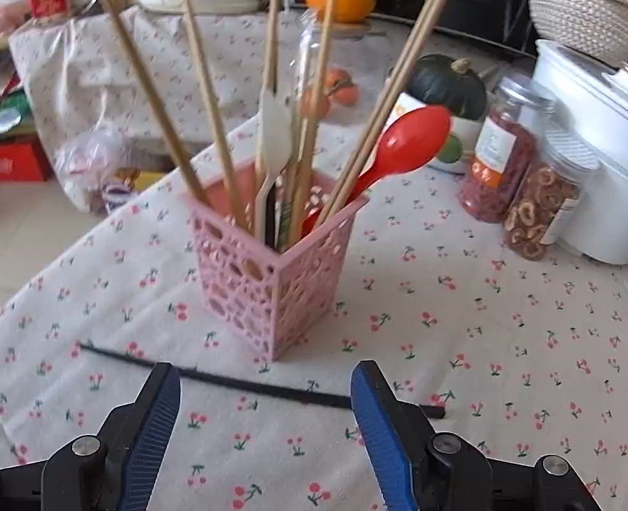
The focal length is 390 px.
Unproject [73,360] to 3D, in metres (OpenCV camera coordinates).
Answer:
(-0.161, 0.071, 0.219)

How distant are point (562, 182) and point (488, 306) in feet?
0.417

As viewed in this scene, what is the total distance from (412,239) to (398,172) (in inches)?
6.19

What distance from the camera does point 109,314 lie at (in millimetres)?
250

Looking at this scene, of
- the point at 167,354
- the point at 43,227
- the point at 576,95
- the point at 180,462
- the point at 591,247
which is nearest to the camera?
the point at 180,462

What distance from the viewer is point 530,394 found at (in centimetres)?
24.7

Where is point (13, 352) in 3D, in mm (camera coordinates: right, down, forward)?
(-215, 69, 211)

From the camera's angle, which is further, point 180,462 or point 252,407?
point 252,407

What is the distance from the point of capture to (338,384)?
0.240 metres

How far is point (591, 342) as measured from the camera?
283 mm

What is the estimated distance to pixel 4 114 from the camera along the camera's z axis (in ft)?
1.876

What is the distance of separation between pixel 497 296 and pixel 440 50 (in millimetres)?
445

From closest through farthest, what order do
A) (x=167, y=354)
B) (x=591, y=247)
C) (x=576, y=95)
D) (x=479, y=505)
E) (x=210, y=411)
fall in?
(x=479, y=505) < (x=210, y=411) < (x=167, y=354) < (x=576, y=95) < (x=591, y=247)

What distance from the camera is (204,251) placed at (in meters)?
0.221

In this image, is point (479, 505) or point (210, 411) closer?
point (479, 505)

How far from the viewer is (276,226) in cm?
23.5

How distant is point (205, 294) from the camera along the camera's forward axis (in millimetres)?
254

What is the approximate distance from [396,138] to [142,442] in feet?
0.554

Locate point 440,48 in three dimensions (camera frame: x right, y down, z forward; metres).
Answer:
(0.215, -0.337, 0.547)

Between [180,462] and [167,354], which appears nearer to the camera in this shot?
[180,462]

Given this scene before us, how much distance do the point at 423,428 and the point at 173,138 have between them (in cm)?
16.3

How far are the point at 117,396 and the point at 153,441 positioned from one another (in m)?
0.159

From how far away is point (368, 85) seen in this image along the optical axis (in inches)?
18.18
